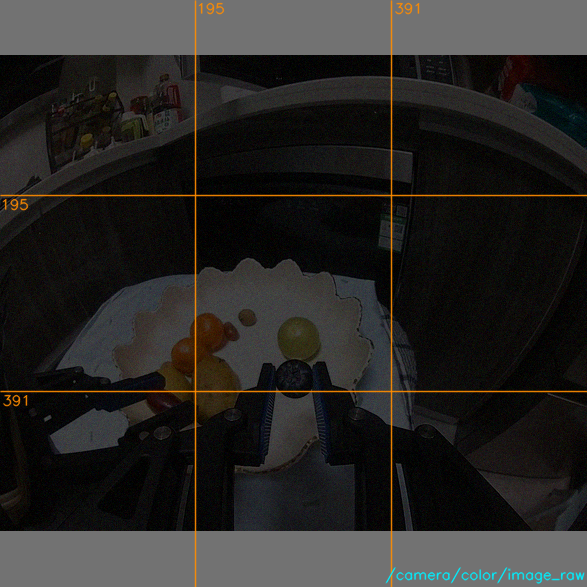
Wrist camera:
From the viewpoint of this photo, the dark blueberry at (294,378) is 11.3 centimeters away.
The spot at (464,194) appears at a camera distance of 25.6 centimeters.
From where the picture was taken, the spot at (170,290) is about 30.2 centimeters away.
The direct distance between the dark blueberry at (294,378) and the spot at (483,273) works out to 37.6 centimeters.
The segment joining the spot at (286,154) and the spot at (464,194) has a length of 30.8 centimeters.
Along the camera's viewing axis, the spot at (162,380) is 14.4 centimeters out.
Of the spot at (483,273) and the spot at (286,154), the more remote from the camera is the spot at (286,154).
